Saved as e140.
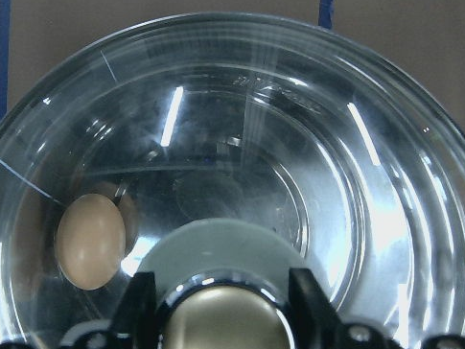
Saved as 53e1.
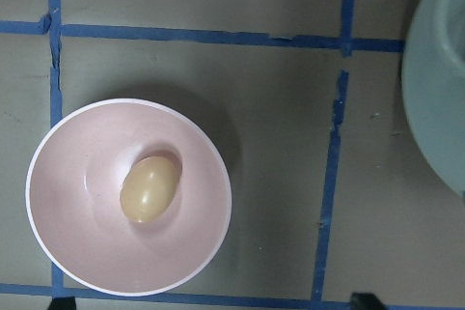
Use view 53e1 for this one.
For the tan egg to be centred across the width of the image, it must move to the right.
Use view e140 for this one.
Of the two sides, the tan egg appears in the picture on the left.
